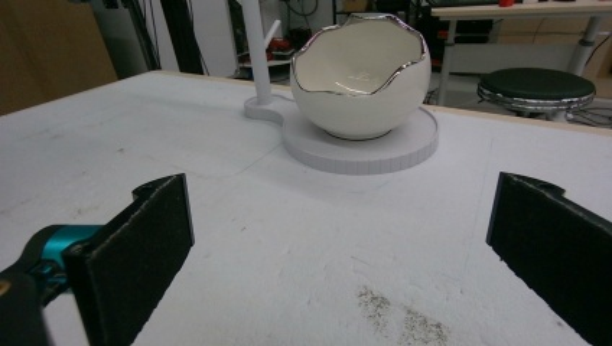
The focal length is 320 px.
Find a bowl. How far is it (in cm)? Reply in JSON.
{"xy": [363, 65], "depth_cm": 33.6}
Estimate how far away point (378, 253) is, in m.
0.206
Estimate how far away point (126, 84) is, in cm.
61.5
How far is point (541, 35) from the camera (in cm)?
173.2
